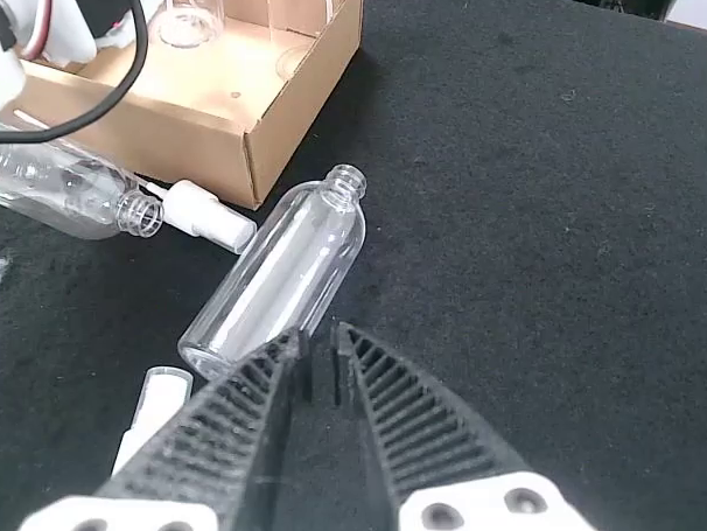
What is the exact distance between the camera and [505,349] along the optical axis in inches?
8.69

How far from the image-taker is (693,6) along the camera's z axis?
1.297m

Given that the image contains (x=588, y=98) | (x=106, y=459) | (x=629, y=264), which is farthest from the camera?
(x=588, y=98)

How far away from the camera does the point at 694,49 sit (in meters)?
0.324

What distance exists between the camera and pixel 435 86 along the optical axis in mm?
301

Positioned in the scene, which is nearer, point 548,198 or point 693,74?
point 548,198

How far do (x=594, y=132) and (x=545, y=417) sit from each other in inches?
6.37

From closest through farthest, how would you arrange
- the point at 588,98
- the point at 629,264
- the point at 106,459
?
the point at 106,459 → the point at 629,264 → the point at 588,98

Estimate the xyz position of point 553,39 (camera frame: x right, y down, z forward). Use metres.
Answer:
(0.123, -0.139, 0.325)

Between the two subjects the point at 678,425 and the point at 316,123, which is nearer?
the point at 678,425

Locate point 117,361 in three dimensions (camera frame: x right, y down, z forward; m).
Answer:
(-0.095, 0.038, 0.213)

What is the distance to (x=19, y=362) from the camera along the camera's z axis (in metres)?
0.212

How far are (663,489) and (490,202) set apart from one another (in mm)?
138

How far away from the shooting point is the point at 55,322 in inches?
8.68

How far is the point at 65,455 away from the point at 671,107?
1.115 ft

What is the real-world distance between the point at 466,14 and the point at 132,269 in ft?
0.837

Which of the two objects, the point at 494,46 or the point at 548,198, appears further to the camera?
the point at 494,46

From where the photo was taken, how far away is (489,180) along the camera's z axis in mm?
266

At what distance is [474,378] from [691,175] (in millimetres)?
165

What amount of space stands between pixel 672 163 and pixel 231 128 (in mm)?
223

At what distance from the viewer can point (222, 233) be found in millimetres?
232

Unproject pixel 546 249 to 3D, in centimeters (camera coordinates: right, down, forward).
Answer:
(9.0, -0.8, 24.6)

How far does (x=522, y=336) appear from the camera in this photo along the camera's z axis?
0.734 ft
